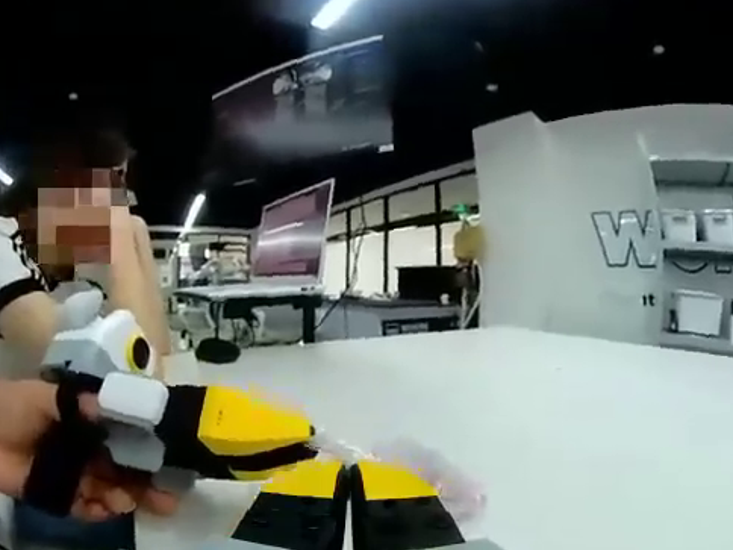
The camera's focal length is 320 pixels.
<question>The surface at (579,209) from the surface at (592,276), distance? Give it in meters.</question>
<answer>0.57</answer>
<question>The surface at (609,328) from the surface at (491,456), distance? Give it in meters.</question>
<answer>2.65</answer>
<question>The surface at (249,240) from the surface at (485,332), distance? Give it in meters.</question>
<answer>4.91</answer>
<question>Which object has the greater depth, the surface at (609,328) or the surface at (249,240)?</question>
<answer>surface at (249,240)</answer>
<question>Need depth of the surface at (485,332) from the camera. Give it in meters.</question>
<answer>1.03</answer>
<question>Tell me how far into the scene the surface at (458,56) sits, measured from the camera. Give it in meters.</question>
<answer>2.11</answer>
